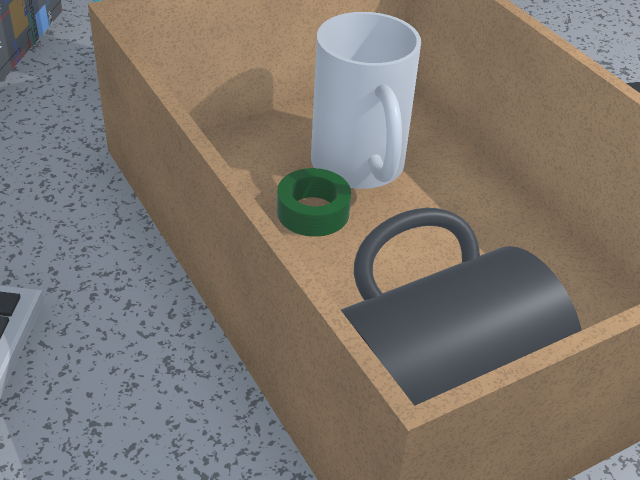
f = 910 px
Q: Depth ordering question: the mug seen at 364,96 in front of the spot at pixel 430,388 relative to the camera? (Y/N)
A: N
Q: distance from camera to the spot at pixel 428,134?
A: about 707 millimetres
Q: Which is the far one, the spot at pixel 457,73 or the spot at pixel 565,325?
A: the spot at pixel 457,73
Q: How far into the scene is the spot at pixel 393,147, counting from the camera?
A: about 587 millimetres
